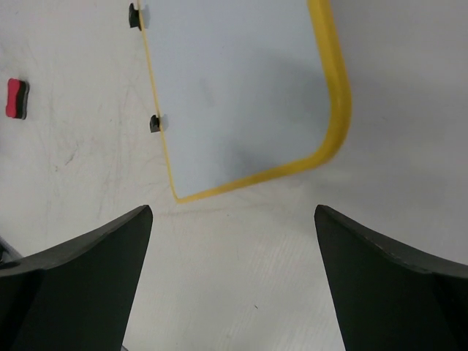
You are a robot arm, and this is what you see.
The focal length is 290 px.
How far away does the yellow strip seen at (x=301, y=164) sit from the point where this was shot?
0.127 meters.
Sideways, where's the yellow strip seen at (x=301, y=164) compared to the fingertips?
It's 0.031 meters to the right.
